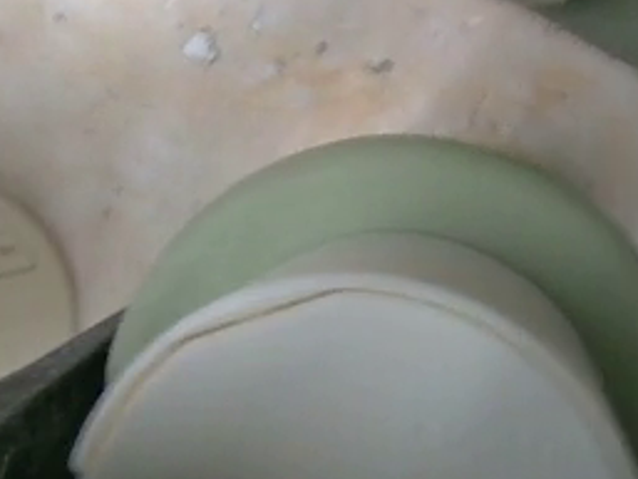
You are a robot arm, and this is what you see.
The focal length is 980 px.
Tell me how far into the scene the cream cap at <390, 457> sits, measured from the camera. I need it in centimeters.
I'd say 7.5 cm.

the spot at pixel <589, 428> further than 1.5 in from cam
yep

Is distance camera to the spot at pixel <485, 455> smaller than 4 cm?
nope

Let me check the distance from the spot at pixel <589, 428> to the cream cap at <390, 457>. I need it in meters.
Around 0.015 m, point to point.

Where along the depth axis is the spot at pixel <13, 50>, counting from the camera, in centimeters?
24.3 cm, roughly.

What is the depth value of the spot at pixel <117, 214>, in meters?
Estimated at 0.241 m.

